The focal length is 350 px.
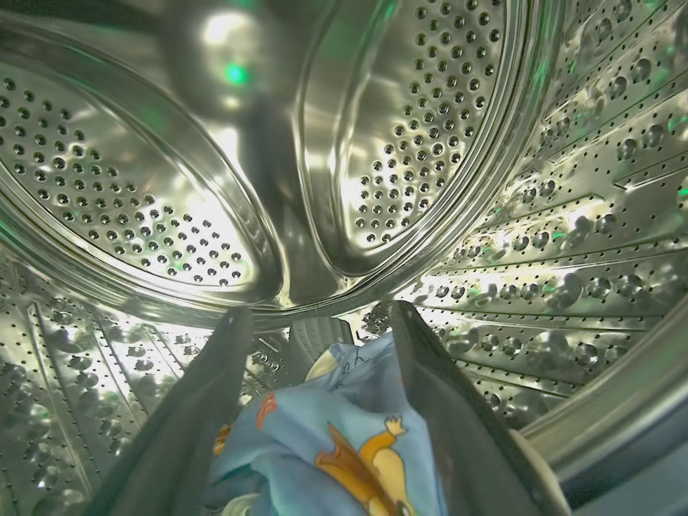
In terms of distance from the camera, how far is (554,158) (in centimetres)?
28.9

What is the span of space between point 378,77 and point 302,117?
78 millimetres

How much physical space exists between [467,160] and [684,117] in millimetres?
164

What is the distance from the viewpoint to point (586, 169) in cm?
26.2

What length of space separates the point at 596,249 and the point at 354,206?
0.690ft

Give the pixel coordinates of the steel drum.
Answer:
(110, 208)

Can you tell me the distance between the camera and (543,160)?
0.977ft

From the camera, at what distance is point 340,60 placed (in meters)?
0.305

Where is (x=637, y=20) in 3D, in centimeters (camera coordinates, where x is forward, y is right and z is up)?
(22.2, 19.2, 15.6)

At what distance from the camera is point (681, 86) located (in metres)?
0.204

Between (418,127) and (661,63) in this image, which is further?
(418,127)

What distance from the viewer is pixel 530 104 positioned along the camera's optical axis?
306 mm

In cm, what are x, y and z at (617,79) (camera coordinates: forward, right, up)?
(23.9, 18.9, 12.3)

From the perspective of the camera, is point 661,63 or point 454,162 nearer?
point 661,63

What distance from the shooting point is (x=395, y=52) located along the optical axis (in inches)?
12.10

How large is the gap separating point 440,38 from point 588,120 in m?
0.138

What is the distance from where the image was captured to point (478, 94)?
1.056 feet

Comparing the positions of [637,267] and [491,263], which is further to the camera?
[491,263]
